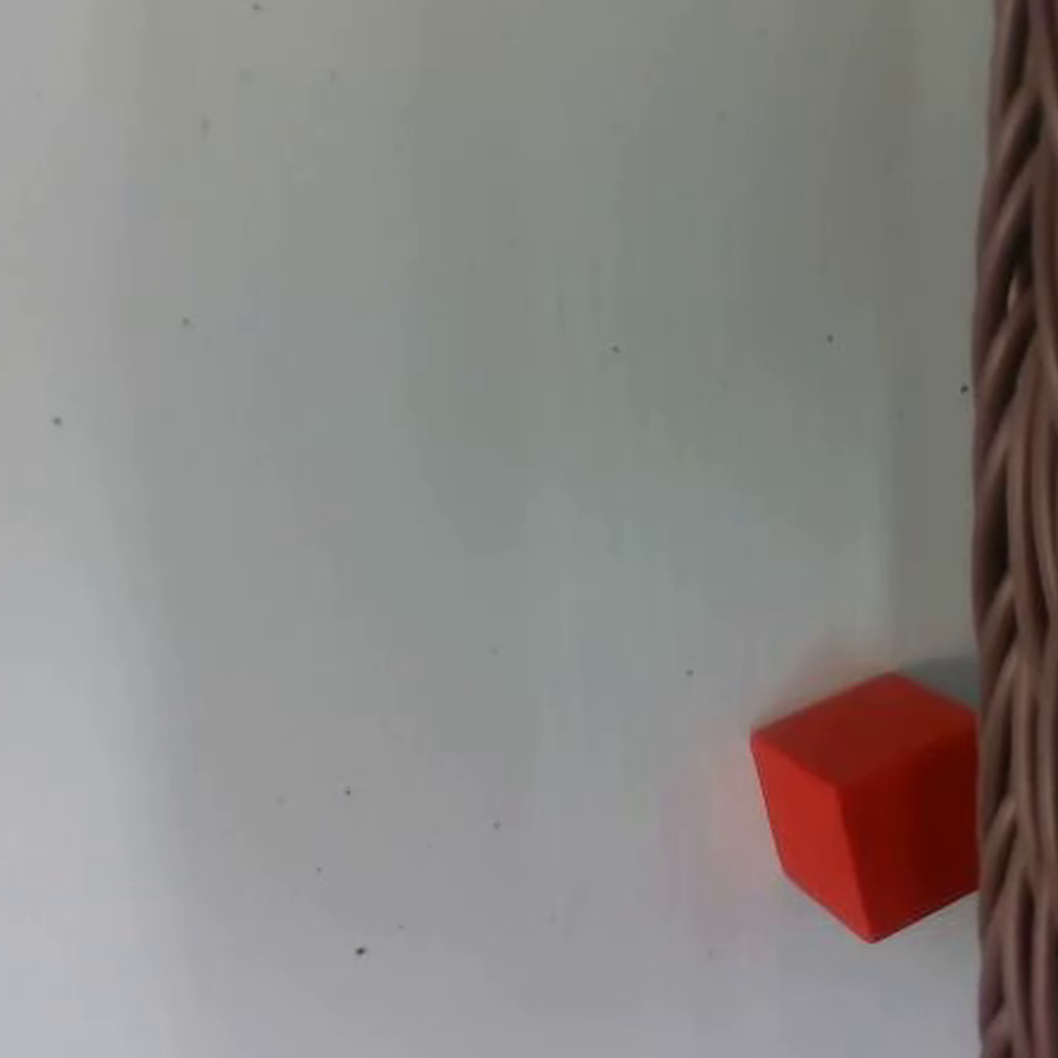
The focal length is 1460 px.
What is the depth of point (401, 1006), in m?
0.233
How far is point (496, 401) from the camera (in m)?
0.223
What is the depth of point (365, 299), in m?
0.212
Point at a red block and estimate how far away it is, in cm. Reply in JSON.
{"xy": [870, 773], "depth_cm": 22.9}
